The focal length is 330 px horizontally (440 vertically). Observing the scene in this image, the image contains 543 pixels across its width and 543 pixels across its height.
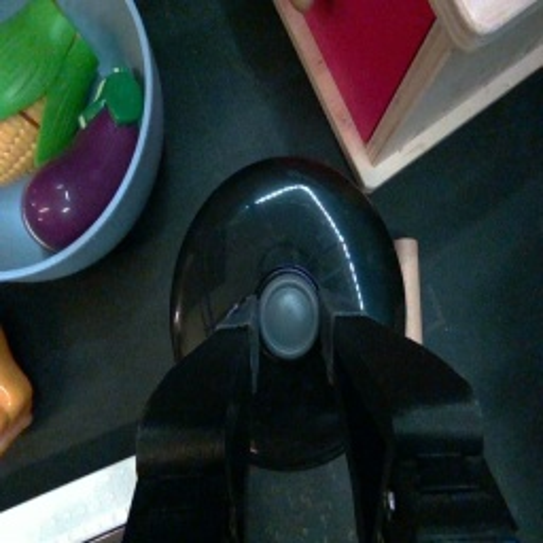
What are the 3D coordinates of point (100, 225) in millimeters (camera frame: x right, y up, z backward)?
(-70, 13, -135)

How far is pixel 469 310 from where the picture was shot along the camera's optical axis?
0.635 feet

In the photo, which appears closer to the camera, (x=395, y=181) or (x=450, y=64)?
(x=450, y=64)

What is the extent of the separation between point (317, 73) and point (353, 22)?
0.133ft

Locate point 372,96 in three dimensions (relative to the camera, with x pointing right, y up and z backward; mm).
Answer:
(50, 66, -168)

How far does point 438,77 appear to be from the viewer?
5.10 inches

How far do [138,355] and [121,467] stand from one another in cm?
4.8

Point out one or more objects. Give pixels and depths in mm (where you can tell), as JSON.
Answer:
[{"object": "box", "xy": [393, 64], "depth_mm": 144}, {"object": "glossy black round pot lid", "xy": [287, 213]}, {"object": "bowl", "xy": [149, 158], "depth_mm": 146}]

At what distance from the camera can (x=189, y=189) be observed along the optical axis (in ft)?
0.641

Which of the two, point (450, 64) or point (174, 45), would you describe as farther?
point (174, 45)

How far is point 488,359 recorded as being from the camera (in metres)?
0.191

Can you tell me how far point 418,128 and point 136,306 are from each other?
6.73 inches

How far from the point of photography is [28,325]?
18.2 cm

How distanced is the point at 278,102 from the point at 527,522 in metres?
0.228

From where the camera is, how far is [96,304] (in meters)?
0.185

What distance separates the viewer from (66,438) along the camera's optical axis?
0.175 metres

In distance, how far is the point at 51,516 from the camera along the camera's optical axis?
0.463ft
